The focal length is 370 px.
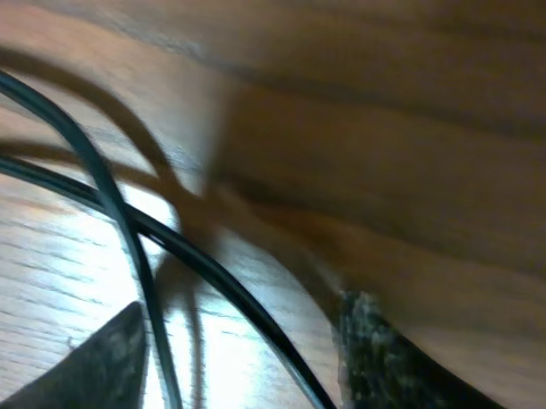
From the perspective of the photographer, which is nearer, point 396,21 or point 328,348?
point 396,21

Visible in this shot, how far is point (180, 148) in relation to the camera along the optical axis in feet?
0.281

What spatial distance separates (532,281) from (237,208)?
2.91 inches

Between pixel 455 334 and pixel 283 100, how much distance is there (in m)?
0.075

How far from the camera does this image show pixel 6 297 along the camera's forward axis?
3.93 inches

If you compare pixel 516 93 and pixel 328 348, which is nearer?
pixel 516 93

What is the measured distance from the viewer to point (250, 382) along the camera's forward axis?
0.107 meters

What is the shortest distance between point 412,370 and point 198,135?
0.064 metres

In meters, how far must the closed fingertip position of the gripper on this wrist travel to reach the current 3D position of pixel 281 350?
0.014

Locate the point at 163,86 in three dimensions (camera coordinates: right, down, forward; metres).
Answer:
(-0.025, -0.027, 0.081)

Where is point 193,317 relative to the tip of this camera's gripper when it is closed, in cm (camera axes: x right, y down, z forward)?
(-1.2, -0.3, 0.6)

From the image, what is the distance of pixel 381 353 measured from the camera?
0.241ft

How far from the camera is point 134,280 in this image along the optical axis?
9.7cm

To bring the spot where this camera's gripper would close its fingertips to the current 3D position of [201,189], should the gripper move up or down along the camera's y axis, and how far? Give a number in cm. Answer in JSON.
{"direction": "up", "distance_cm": 3.8}

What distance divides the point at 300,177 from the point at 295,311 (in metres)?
0.037

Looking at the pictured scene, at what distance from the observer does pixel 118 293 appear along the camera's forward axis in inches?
3.88

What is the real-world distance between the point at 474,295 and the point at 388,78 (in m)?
0.058

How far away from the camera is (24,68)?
80 mm

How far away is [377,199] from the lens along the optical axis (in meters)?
0.089

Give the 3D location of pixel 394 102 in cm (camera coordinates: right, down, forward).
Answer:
(2.6, -2.2, 8.2)

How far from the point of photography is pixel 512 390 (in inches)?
4.17

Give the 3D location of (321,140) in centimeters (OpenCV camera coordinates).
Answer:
(1.1, -1.5, 8.5)

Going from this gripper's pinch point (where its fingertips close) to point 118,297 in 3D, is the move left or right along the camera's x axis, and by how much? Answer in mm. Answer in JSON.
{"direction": "left", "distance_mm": 33}
